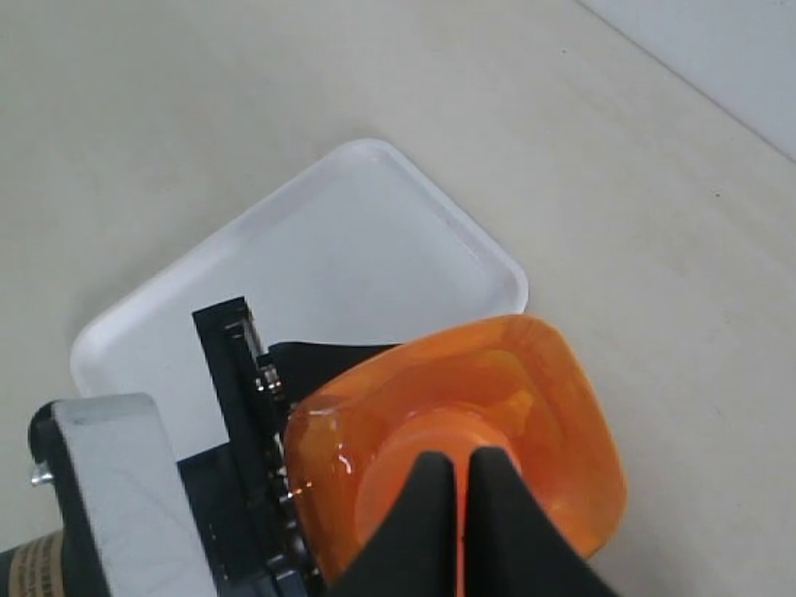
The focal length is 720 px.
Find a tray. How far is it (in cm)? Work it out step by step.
Pixel: (348, 248)
Edge pixels: (75, 382), (466, 214)
Span in pixels = √((466 - 75)² + (382 - 214)²) = 426 px
Actual span ≈ 25.7 cm
Depth = focal length · actual span / span in pixels = 720 · 25.7 / 426 = 43.4 cm
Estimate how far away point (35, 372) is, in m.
0.45
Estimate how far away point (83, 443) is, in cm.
18.0
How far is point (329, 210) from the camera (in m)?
0.46
